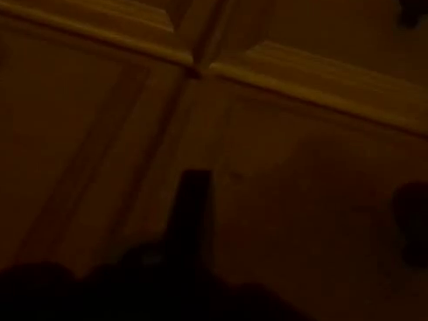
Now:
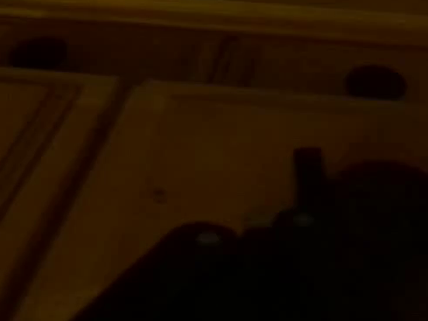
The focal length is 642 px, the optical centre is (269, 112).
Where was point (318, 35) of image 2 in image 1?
out of view
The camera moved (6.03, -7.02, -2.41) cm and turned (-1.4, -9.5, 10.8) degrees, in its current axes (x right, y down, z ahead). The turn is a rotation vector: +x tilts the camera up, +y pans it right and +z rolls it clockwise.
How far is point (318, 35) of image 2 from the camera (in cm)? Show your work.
Match in image 1: out of view, so can't triangulate
Estimated depth ≈ 40.5 cm
